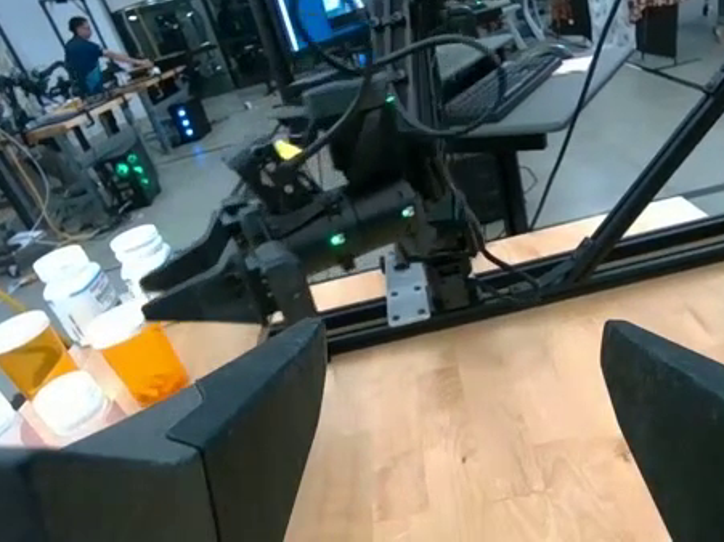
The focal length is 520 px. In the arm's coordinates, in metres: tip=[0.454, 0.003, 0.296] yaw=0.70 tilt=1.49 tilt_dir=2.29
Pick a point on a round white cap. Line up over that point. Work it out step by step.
Round white cap: at (20, 327)
Spot straight below the gripper: below the image
Error right in the image ≈ -0.328 m
Error up in the image ≈ 0.233 m
Image right, in the arm's axes = (cos(yaw), sin(yaw)) = (cos(0.70), sin(0.70)) = (0.765, 0.644)
Image up, in the arm's axes = (-sin(yaw), cos(yaw)) = (-0.644, 0.765)
Move = error right × image right + error up × image up = -0.328 × (0.765, 0.644) + 0.233 × (-0.644, 0.765) = (-0.401, -0.033) m
Goal = tip + move = (0.454, 0.003) + (-0.401, -0.033) = (0.053, -0.030) m
Distance to move = √((-0.401)² + (-0.033)²) = 0.402 m
Lined up to begin with (within 0.02 m)? 0.402 ≥ 0.02, so no
